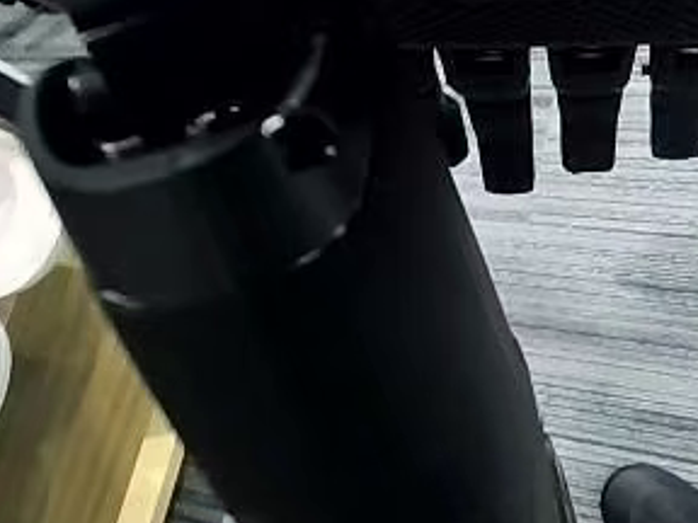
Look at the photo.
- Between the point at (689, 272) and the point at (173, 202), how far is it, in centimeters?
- About 58.6cm.
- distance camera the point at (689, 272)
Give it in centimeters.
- Roughly 57.1cm.
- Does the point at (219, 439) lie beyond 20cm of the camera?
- no
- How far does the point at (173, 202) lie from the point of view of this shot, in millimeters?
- It's 67mm away.
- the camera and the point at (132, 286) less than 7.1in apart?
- yes
